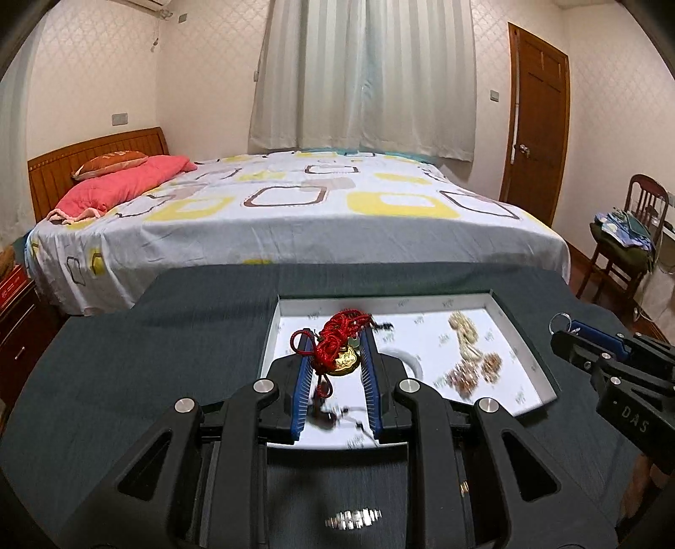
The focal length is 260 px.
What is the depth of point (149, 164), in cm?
104.8
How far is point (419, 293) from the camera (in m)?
0.36
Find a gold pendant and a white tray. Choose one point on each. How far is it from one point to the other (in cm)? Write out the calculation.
Gold pendant: at (348, 361), depth ~ 11.1 cm
White tray: at (422, 338), depth ~ 32.3 cm
Offset across the image ~ 11.7 cm
Depth offset = 32.3 - 11.1 = 21.2 cm
Straight-line distance = sqrt(offset across the image**2 + depth offset**2) = sqrt(11.7**2 + 21.2**2) = 24.2 cm
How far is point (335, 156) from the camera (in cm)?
152.2
